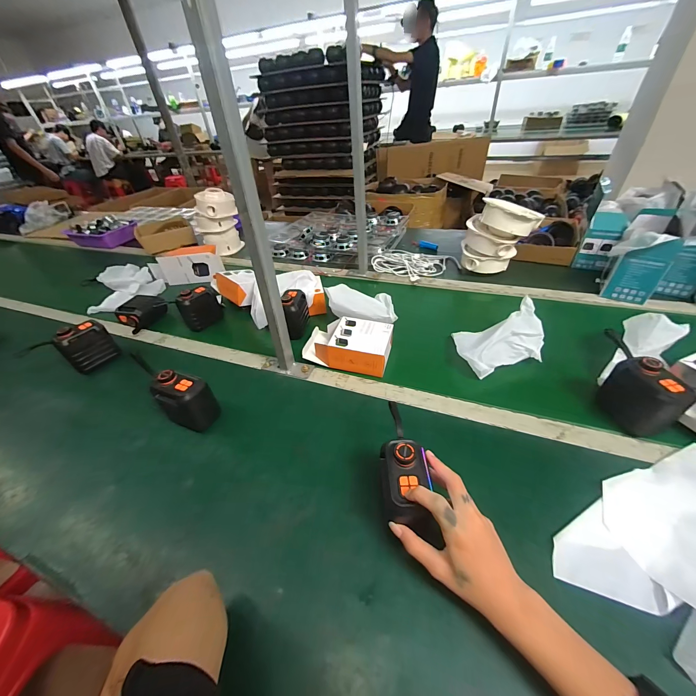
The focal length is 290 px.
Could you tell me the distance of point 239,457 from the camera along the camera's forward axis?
463 millimetres

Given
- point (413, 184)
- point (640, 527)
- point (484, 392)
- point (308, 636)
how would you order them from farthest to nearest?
point (413, 184) > point (484, 392) > point (640, 527) > point (308, 636)

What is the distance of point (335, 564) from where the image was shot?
1.140ft

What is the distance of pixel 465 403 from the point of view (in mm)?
514

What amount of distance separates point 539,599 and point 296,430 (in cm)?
35.7

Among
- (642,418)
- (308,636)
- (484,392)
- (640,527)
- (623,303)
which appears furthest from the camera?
(623,303)

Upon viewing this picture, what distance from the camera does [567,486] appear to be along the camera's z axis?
39.4 centimetres

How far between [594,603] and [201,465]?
0.518 metres

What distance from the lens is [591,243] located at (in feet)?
2.674

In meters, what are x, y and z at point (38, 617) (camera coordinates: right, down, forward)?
(-0.646, 0.562, 0.615)

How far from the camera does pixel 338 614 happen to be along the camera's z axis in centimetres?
31.6

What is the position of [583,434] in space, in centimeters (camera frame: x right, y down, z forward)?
(36.5, 13.4, 45.6)

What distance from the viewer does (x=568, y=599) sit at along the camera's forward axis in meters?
0.312

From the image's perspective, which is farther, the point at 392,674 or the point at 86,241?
the point at 86,241

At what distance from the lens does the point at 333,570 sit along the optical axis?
0.343 m

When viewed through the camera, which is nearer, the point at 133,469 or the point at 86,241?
the point at 133,469

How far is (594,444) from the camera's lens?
1.476 ft

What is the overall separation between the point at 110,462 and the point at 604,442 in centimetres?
77.8

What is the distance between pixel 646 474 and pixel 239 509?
0.556 metres

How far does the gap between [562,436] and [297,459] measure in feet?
1.355

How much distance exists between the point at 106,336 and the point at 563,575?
89.8 cm

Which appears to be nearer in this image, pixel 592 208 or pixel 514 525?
pixel 514 525

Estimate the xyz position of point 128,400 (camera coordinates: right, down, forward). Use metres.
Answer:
(-0.414, 0.099, 0.554)
